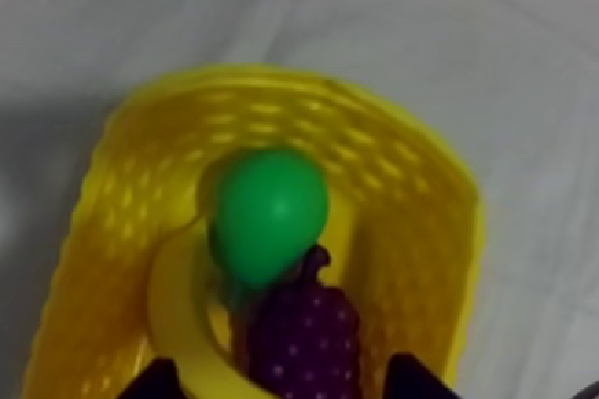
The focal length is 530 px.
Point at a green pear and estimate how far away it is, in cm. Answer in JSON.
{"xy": [269, 216], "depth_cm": 27.3}
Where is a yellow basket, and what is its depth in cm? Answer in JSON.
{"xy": [415, 154], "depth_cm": 25.9}
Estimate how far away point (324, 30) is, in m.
0.370
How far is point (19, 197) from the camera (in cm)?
33.2
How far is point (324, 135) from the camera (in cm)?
27.8
